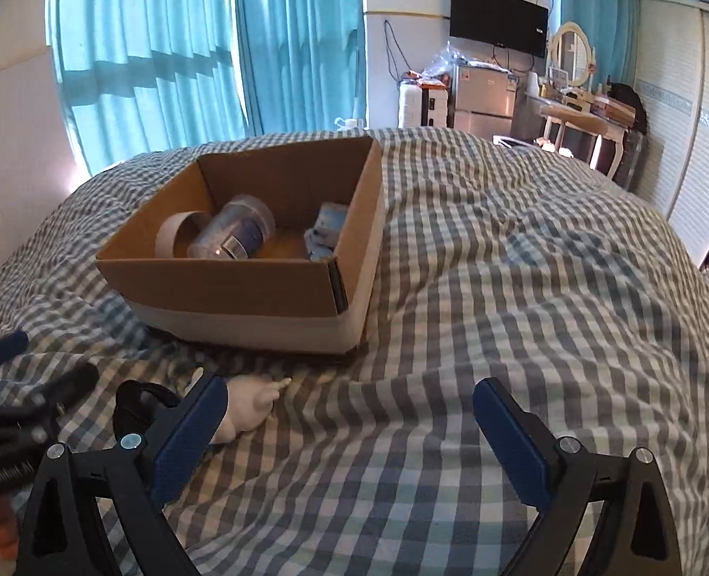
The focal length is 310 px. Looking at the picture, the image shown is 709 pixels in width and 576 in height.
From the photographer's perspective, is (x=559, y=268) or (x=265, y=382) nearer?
(x=265, y=382)

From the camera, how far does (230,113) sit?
69.06 inches

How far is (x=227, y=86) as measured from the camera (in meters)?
1.620

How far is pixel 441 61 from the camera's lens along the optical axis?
5.016 ft

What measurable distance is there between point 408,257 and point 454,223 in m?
0.080

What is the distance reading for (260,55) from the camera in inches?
66.57

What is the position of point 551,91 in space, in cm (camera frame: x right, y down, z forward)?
(133.4, -133.0, 146.1)

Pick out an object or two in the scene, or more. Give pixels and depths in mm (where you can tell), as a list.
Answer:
- wall TV (498,20)
- checked bedspread (528,304): 220 mm

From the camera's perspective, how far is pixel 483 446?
0.122 metres

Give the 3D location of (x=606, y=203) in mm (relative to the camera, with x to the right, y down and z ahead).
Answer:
(342, -114, 305)

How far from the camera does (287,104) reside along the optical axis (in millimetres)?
1990

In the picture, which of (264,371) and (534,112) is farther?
(534,112)

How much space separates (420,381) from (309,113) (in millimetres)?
2361

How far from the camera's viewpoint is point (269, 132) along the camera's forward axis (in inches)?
84.13

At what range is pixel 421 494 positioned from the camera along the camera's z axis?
4.31 inches

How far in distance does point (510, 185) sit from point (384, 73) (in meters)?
1.856

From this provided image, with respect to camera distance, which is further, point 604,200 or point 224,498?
point 604,200

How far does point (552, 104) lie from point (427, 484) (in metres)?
2.106
